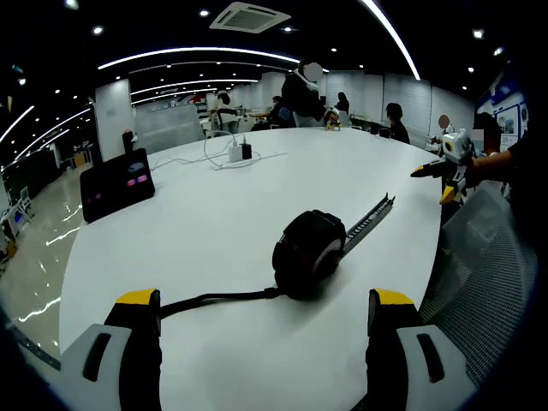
* **distance camera to point 224,255:** 25.1 centimeters
* **the tape measure @ 308,250 distance from viewpoint:** 15.2 centimeters
* **camera-to-point 387,77 distance:** 372.5 centimeters
* **d(the tape measure @ 308,250, point 338,204):** 25.1 centimeters
* **closer to viewer point 283,205 vs point 217,227:** point 217,227
